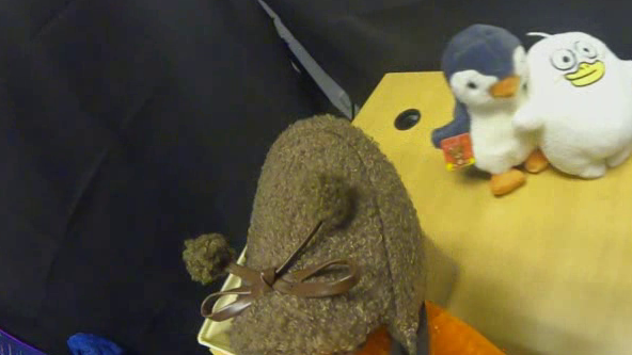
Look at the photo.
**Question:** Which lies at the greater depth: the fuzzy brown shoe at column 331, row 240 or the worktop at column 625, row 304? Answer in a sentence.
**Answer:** Of the fuzzy brown shoe at column 331, row 240 and the worktop at column 625, row 304, the one with the larger depth is the worktop.

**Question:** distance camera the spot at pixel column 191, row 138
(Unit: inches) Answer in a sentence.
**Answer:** In camera coordinates, the spot at pixel column 191, row 138 has a depth of 37.4 inches.

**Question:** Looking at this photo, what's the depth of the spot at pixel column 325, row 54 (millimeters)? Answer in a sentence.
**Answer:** Measured from the camera, the spot at pixel column 325, row 54 is 947 millimeters away.

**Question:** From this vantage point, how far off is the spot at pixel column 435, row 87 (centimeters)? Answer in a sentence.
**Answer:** Measured from the camera, the spot at pixel column 435, row 87 is 64.6 centimeters away.

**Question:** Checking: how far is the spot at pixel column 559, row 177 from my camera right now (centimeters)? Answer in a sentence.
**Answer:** The camera sees the spot at pixel column 559, row 177 at a depth of 37.7 centimeters.

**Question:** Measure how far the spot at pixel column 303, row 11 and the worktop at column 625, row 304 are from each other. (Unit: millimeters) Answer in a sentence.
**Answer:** The vector from the spot at pixel column 303, row 11 to the worktop at column 625, row 304 has a length of 959 millimeters.

